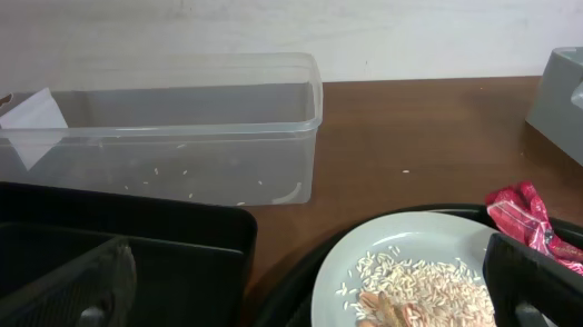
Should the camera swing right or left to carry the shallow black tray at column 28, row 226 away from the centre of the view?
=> Right
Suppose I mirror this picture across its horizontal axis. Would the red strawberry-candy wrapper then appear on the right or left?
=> Right
